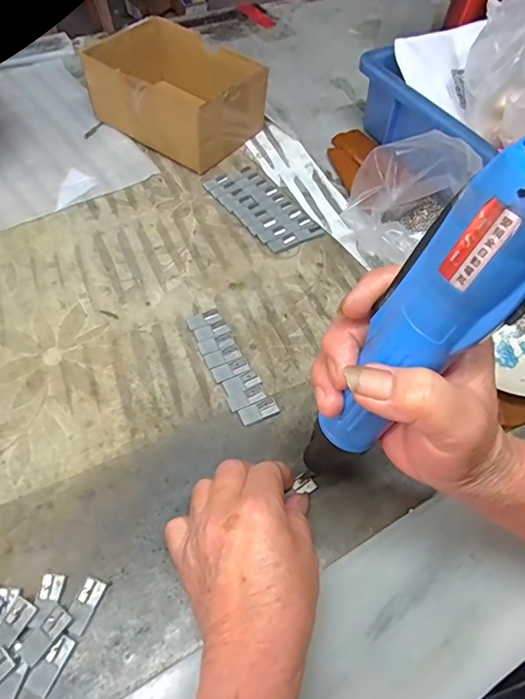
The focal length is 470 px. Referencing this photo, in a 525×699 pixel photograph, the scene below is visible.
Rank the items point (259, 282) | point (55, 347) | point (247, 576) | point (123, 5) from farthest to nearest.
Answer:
point (123, 5) > point (259, 282) > point (55, 347) > point (247, 576)

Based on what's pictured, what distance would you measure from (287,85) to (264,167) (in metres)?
0.183

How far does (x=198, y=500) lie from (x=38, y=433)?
13.8 centimetres

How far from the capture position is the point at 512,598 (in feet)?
0.905

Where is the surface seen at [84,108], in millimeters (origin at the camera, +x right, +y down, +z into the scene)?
(-208, -283, 552)

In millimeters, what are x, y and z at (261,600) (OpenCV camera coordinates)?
(0, 121, 226)

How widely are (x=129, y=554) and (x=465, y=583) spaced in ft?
0.677

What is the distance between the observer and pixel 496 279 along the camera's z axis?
15.1 centimetres

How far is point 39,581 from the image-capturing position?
283 mm

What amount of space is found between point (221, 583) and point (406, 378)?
0.463 ft

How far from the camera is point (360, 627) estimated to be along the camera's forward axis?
0.268m

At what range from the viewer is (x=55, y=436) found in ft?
1.101

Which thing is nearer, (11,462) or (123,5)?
(11,462)

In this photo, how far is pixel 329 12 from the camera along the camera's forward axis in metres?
0.743

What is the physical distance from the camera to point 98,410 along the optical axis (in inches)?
13.70

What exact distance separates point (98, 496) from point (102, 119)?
427 millimetres

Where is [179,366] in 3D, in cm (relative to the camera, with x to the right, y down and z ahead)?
(-6.6, 1.3, 37.1)

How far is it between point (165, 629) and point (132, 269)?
28.7cm

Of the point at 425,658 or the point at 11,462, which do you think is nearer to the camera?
the point at 425,658

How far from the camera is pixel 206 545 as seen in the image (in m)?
0.249

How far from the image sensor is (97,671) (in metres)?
0.261

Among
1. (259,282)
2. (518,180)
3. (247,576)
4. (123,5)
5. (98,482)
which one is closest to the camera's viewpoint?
(518,180)

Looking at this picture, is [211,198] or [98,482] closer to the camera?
[98,482]
